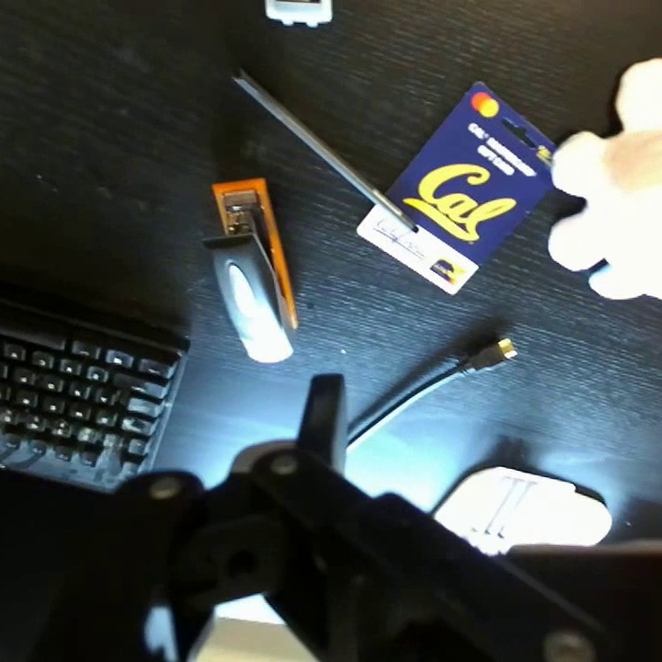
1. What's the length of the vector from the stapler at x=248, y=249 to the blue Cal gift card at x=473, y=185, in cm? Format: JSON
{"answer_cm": 16.7}
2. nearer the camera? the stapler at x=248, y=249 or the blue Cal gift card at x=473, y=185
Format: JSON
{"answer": "stapler"}
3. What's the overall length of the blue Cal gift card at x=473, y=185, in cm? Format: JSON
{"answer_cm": 13.2}
